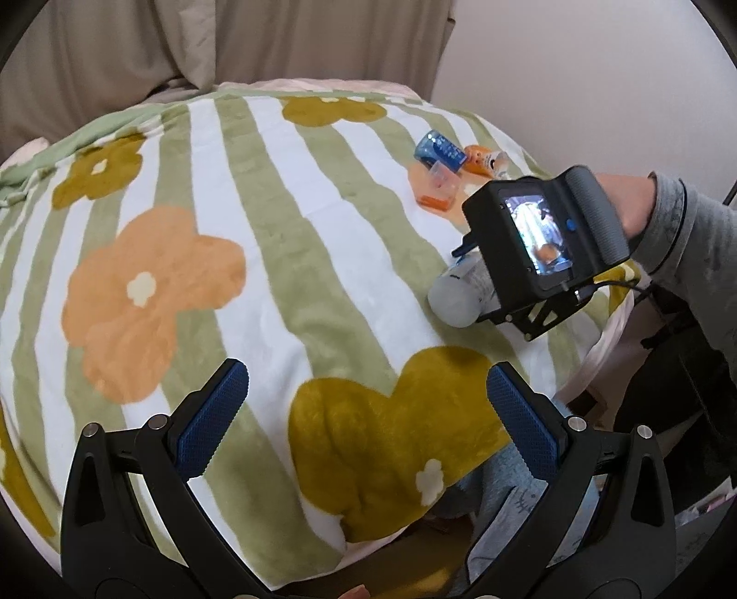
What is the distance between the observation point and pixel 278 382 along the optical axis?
0.740 feet

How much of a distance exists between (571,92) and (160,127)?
109.4 cm

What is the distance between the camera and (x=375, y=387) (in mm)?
241

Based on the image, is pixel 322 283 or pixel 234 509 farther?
pixel 322 283

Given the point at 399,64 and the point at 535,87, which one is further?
the point at 399,64

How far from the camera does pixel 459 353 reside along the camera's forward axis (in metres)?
0.277

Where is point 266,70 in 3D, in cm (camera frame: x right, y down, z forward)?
(-37.3, -80.6, 77.9)

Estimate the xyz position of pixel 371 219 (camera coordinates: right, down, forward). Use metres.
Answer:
(0.006, -0.094, 0.381)

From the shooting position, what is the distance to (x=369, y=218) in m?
0.382

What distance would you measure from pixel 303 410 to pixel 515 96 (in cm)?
103.9

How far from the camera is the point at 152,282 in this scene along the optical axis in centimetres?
25.9

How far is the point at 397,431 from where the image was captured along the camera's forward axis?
0.223 meters

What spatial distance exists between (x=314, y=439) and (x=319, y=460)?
0.019m

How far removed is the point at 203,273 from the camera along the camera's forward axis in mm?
280

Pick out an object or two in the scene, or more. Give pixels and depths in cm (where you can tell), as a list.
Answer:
- soft fleece blanket (276, 230): 34.0 cm
- plain wall (575, 69)
- bed (137, 152)

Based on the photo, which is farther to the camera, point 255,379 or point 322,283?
point 322,283

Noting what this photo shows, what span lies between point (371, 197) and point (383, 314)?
0.205m

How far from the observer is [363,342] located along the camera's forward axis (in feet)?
0.873
